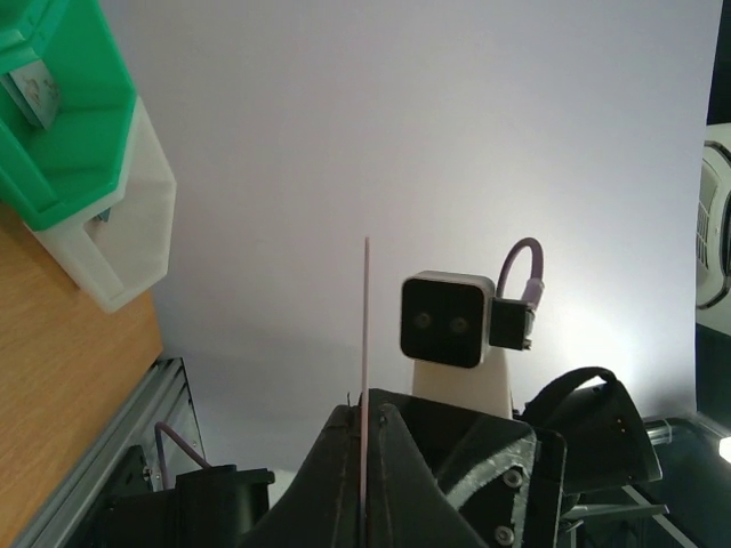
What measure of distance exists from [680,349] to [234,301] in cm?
80.0

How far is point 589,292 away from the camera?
2.499 feet

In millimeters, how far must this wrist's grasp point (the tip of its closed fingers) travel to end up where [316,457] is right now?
26

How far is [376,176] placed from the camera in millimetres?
675

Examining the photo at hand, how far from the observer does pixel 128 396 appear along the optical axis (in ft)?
1.681

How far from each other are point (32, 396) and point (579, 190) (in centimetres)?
74.5

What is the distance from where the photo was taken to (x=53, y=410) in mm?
369

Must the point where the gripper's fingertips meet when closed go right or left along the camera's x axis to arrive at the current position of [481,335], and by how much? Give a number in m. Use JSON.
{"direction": "right", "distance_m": 0.053}

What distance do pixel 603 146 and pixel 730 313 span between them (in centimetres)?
170.9

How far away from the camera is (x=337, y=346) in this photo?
73.4 cm

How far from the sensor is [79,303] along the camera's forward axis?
43.1 cm

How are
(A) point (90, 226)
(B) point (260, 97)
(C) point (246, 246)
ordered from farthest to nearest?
(C) point (246, 246)
(B) point (260, 97)
(A) point (90, 226)

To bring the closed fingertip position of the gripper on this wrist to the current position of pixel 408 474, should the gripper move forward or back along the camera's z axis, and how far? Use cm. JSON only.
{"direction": "back", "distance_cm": 3.0}

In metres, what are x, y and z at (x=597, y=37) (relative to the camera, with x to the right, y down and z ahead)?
(0.351, -0.348, 0.659)

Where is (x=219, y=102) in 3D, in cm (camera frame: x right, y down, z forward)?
(-19.9, -23.6, 62.2)

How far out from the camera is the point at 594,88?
26.61 inches

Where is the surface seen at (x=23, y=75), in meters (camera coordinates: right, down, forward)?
(-0.279, -0.160, 0.365)

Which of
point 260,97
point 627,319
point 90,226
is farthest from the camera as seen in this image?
point 627,319

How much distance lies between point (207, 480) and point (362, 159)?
0.467 metres

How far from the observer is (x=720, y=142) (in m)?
1.729

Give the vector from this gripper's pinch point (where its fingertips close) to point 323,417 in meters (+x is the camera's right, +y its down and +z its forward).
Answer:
(-0.066, 0.218, 0.671)

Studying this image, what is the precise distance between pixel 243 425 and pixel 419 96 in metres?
0.595

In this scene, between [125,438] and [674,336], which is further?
[674,336]

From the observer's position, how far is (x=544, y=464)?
197mm

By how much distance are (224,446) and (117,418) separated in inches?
12.19

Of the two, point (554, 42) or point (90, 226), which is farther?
point (554, 42)

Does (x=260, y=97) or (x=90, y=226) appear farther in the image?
(x=260, y=97)
